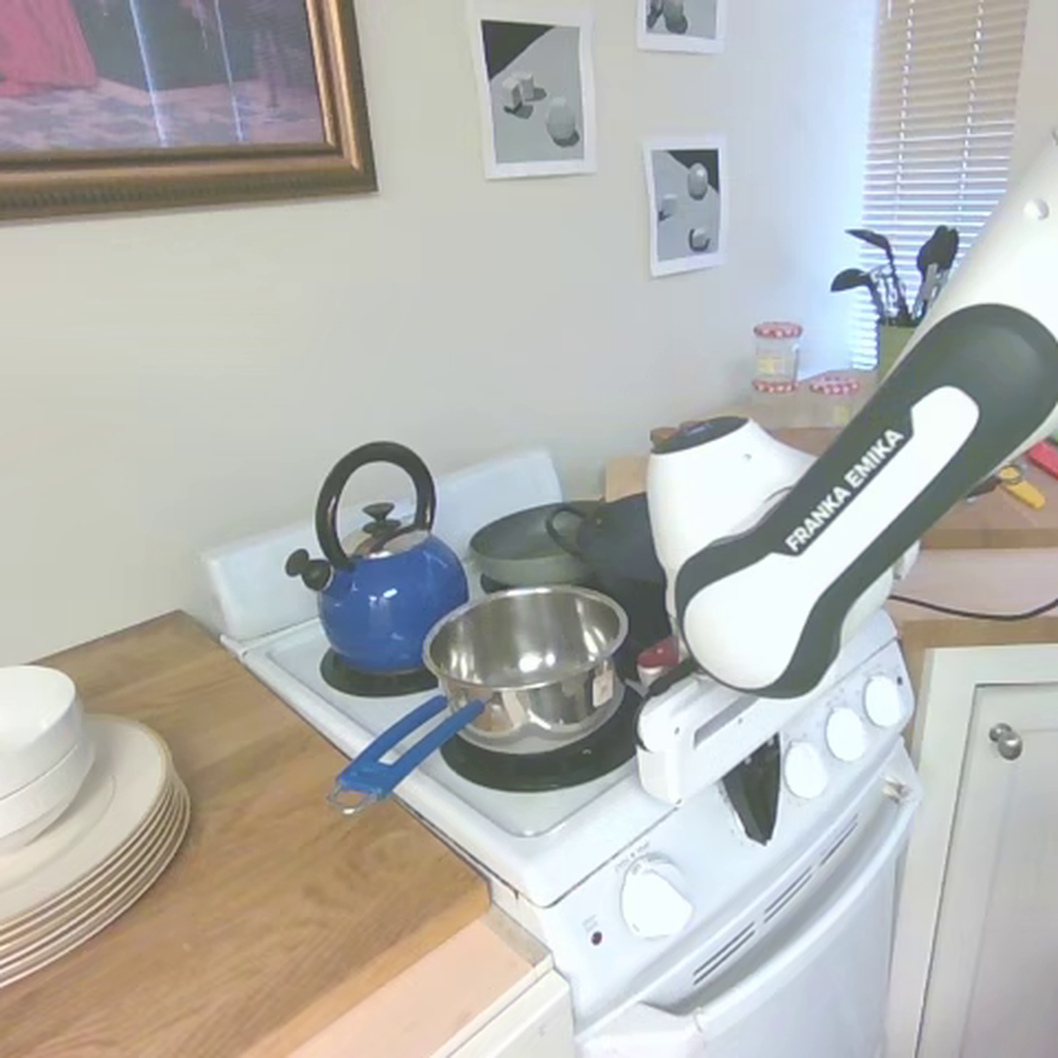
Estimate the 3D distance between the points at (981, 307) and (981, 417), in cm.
4.7
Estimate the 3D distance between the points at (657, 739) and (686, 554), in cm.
13.1
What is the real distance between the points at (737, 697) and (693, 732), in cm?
4.8
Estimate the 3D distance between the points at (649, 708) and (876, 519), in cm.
24.4
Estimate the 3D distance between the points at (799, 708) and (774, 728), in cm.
3.0
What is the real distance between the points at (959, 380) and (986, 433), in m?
0.03
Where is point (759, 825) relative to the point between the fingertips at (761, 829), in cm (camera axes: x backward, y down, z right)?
2.2, -1.1, -0.7
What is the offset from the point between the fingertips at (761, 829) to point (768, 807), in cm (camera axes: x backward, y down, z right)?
1.7, -2.3, 0.1
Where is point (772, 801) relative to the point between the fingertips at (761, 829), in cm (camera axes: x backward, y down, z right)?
1.6, -2.9, 0.5
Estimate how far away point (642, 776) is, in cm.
62.5
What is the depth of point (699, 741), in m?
0.62
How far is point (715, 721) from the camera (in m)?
0.63
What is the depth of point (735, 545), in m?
0.47
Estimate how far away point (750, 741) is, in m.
0.65
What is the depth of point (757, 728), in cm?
65.4
